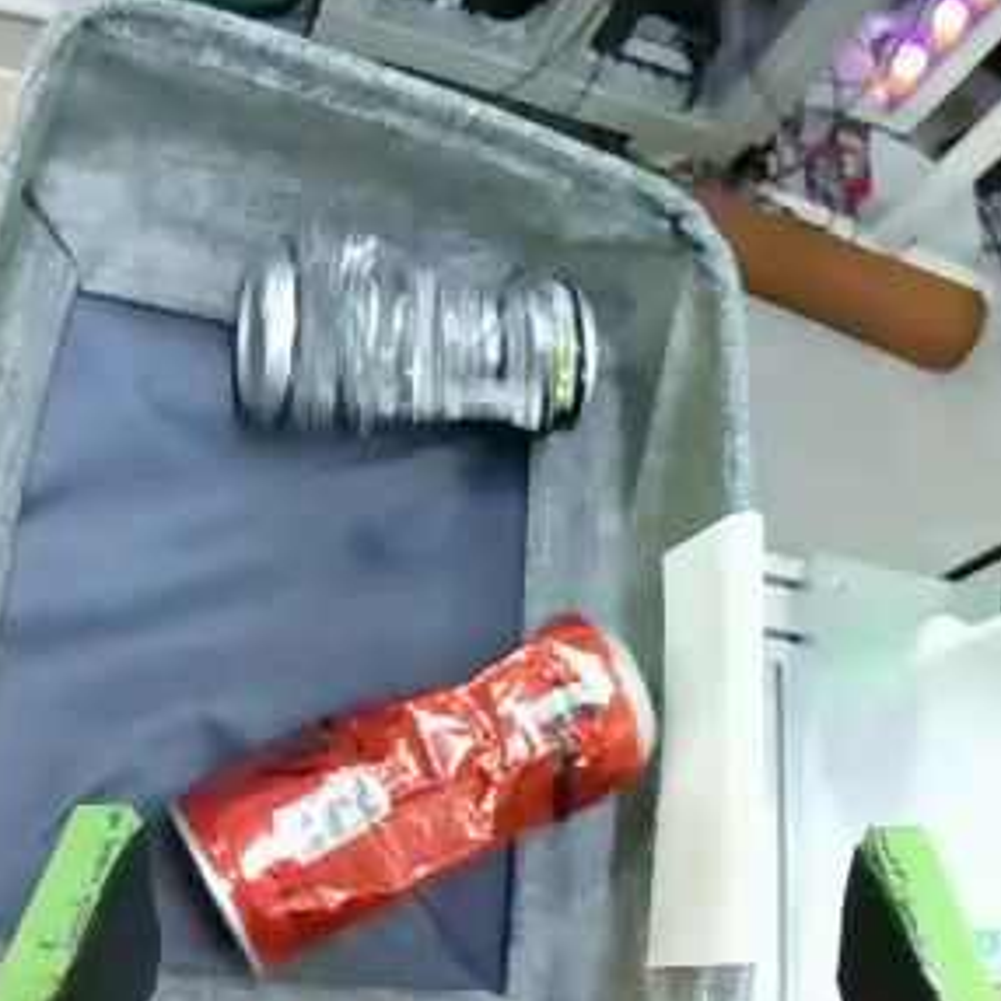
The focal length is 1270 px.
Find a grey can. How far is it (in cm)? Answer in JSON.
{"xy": [414, 344], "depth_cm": 41.7}
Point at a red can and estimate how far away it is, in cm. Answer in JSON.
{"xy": [414, 789], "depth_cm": 32.6}
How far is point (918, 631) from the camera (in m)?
0.627
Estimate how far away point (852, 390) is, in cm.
181.6
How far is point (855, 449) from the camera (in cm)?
177.8
